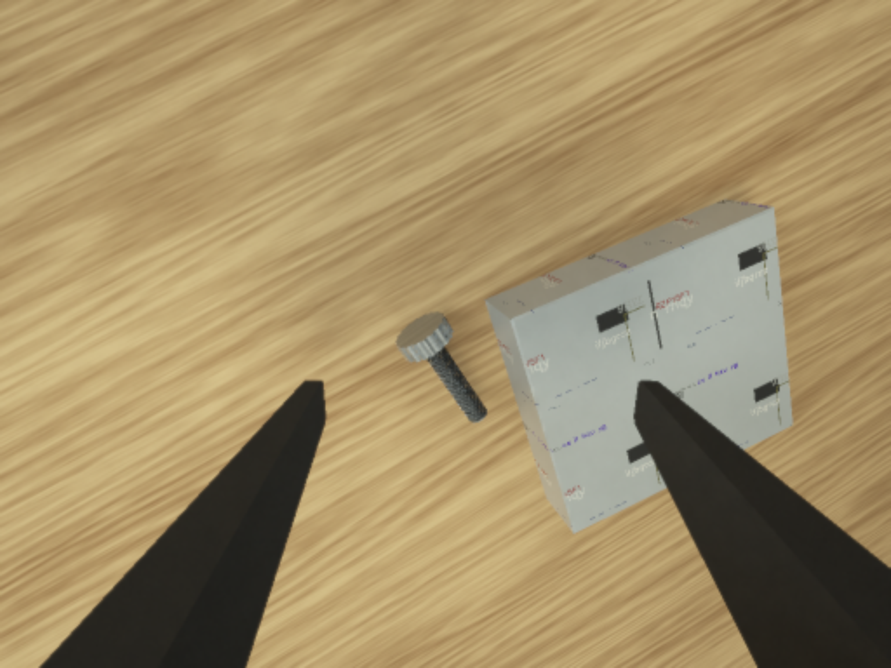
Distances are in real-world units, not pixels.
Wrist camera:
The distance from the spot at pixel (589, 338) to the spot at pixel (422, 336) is 57 millimeters.
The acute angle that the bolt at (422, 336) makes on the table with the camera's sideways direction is 58 deg.
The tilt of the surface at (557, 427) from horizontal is 0 deg.
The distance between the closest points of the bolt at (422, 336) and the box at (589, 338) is 14 millimeters.
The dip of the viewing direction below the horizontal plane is 65 deg.
